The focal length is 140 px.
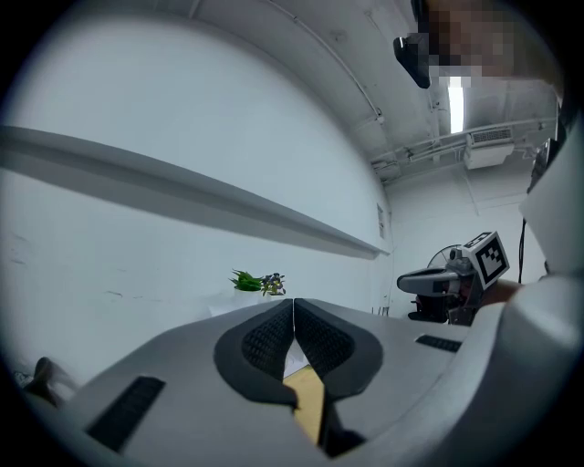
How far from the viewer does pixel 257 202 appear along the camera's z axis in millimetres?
636

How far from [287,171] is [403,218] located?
284.3 cm

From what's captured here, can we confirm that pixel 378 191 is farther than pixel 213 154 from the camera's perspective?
Yes

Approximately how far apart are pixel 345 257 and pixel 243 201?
3.711 ft

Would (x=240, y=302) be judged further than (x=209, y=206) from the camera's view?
No

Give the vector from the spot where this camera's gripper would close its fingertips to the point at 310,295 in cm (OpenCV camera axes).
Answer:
(11.9, 40.7, 83.8)

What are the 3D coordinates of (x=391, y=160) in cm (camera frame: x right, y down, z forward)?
(185.0, -137.0, 210.9)

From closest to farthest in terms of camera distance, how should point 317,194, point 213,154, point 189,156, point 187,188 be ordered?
point 189,156 < point 213,154 < point 187,188 < point 317,194

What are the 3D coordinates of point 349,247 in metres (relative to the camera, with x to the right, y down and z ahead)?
(0.603, 0.158, 1.423)

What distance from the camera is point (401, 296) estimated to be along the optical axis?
2.030 meters

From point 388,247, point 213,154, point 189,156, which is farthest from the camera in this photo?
point 388,247

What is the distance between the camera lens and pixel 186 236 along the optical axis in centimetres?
49.2

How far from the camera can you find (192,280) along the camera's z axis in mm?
485

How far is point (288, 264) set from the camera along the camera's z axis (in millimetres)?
845

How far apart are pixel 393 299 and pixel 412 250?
1.000 meters

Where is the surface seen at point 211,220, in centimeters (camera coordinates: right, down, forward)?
(-37.1, -5.8, 56.8)

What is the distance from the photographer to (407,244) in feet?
7.255

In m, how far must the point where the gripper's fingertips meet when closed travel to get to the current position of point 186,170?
0.542

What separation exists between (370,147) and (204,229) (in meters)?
2.606

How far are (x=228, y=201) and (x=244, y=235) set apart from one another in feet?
0.618

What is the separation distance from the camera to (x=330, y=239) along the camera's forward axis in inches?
46.94

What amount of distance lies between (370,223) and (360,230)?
417 mm

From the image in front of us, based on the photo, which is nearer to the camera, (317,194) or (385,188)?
(317,194)

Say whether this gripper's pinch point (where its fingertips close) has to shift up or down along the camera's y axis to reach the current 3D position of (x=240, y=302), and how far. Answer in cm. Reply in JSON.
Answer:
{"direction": "down", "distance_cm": 21.0}

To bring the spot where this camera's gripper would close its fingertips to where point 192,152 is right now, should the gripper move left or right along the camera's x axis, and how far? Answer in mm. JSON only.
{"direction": "left", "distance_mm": 371}

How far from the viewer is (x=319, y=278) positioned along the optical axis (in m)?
1.037

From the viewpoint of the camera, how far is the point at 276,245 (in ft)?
2.620
